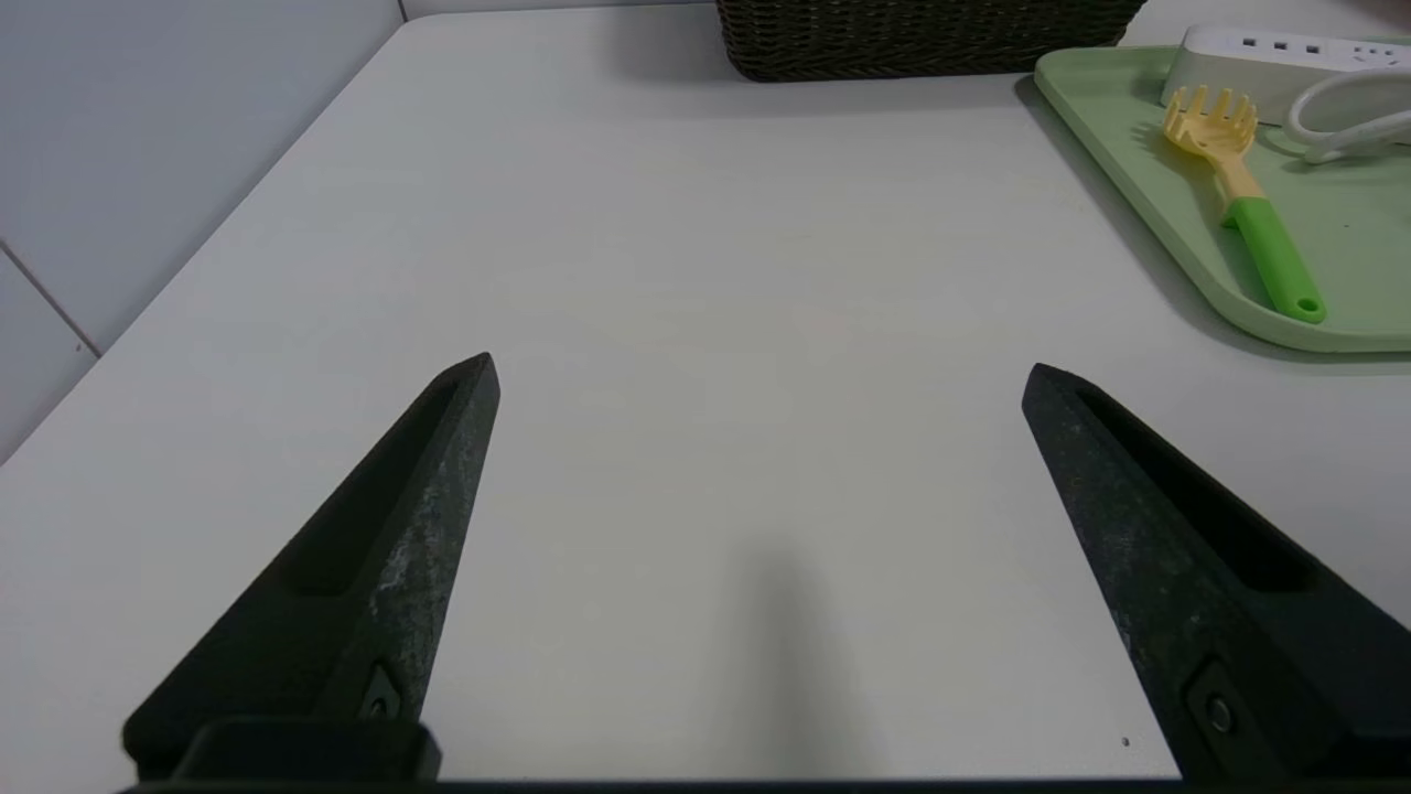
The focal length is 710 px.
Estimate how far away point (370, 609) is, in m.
0.071
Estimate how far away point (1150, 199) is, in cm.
30.2
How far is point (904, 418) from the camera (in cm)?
24.1
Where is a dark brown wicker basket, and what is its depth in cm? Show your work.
Position in the image: (796, 40)
Endpoints: (724, 40), (1117, 40)
Size in the image = 1117 - 724 = 393 px
Real size ≈ 22.9 cm
Distance = focal length * real size / size in the image = 710 * 22.9 / 393 = 41.4 cm
